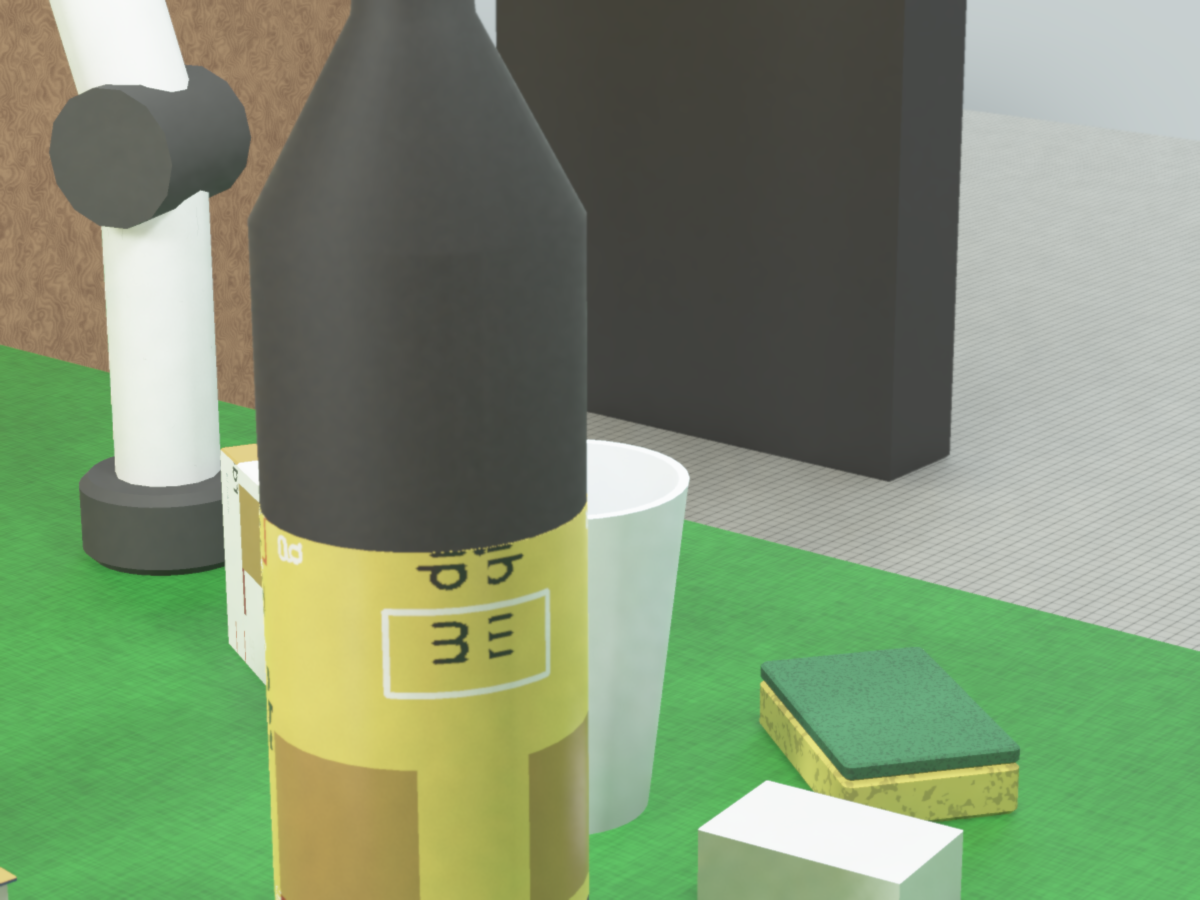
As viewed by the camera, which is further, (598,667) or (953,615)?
(953,615)

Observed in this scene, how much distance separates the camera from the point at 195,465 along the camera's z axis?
3.738 ft

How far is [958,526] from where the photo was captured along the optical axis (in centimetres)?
332.5

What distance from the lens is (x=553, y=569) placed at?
0.72 m

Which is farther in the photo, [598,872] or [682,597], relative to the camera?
[682,597]

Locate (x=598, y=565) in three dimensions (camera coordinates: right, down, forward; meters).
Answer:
(0.000, 0.036, 0.861)

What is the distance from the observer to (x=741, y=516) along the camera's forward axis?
132.40 inches

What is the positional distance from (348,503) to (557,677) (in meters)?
0.08

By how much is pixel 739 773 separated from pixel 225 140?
1.155ft

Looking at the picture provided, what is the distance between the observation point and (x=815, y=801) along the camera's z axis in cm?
86.6

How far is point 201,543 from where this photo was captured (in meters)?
1.13

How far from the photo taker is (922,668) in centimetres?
97.2

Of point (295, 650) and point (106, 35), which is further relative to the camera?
point (106, 35)

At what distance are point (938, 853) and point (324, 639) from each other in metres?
0.22

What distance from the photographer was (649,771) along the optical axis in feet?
3.00

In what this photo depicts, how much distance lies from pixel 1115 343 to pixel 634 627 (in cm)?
334.6

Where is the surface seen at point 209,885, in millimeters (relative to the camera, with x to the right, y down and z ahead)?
(-123, 137, 865)
